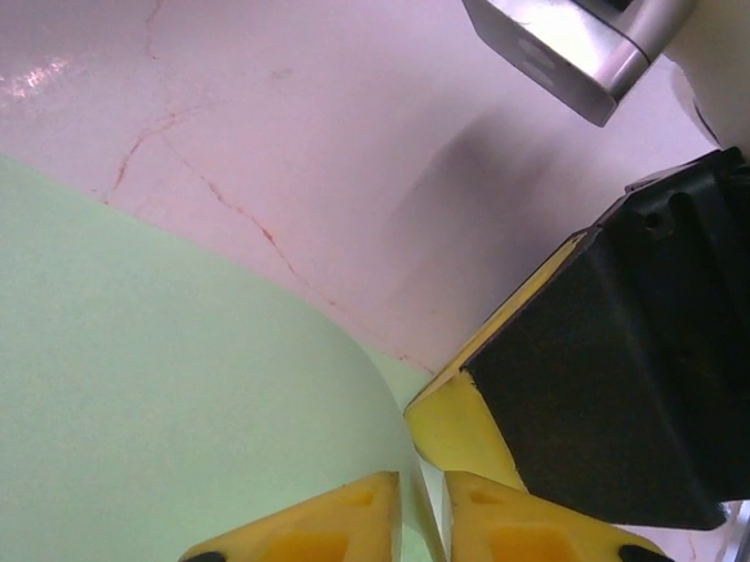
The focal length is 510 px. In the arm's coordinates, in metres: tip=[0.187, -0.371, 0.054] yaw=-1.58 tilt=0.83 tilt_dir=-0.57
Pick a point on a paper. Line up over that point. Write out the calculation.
Paper: at (155, 387)
Going straight down, the gripper lands at: (345, 480)
Gap right in the image ~ -0.044 m
Gap up in the image ~ 0.022 m
Image right, in the arm's axes = (cos(yaw), sin(yaw)) = (cos(-1.58), sin(-1.58)) = (-0.009, -1.000)
Image up, in the arm's axes = (-sin(yaw), cos(yaw)) = (1.000, -0.009)
Move = gap right * image right + gap up * image up = -0.044 * (-0.009, -1.000) + 0.022 * (1.000, -0.009) = (0.022, 0.044) m
New position = tip + move = (0.187, -0.371) + (0.022, 0.044) = (0.209, -0.327) m
Length of the move = sqrt(0.022**2 + 0.044**2) = 0.049 m
Already lined up (within 0.02 m)? 0.049 >= 0.02, so no
